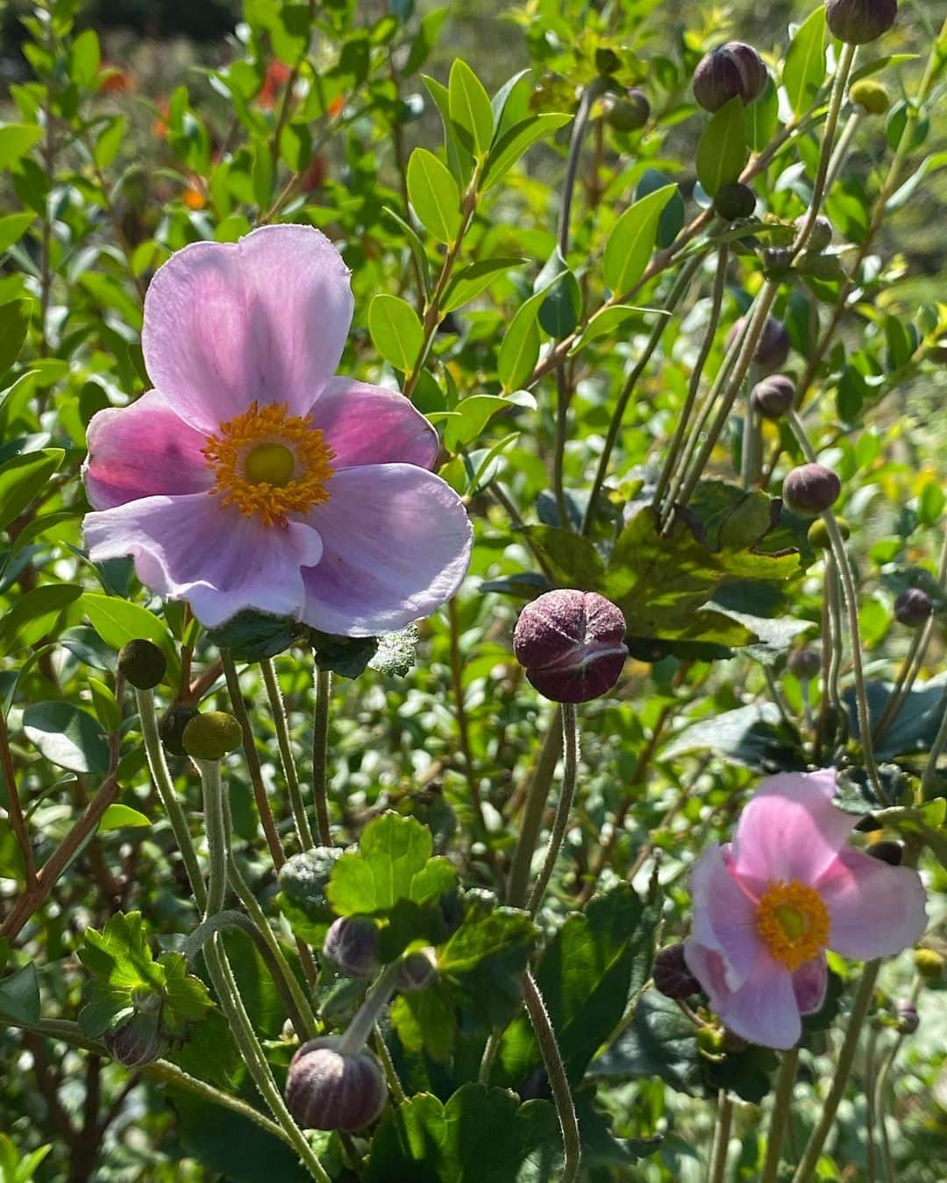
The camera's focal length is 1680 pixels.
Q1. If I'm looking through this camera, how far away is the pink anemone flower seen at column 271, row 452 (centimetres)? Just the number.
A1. 28.6

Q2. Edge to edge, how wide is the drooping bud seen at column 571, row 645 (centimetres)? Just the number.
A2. 1.8

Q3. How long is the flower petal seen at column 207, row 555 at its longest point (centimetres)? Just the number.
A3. 3.6

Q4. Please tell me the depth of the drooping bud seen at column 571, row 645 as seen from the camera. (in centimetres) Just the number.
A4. 26.4

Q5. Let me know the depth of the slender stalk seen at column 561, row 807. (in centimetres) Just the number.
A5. 27.4

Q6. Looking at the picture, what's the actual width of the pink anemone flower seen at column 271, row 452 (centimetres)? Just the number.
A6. 7.0

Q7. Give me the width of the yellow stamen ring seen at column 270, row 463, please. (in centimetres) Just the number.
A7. 2.2

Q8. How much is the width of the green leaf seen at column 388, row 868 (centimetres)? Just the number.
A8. 1.7

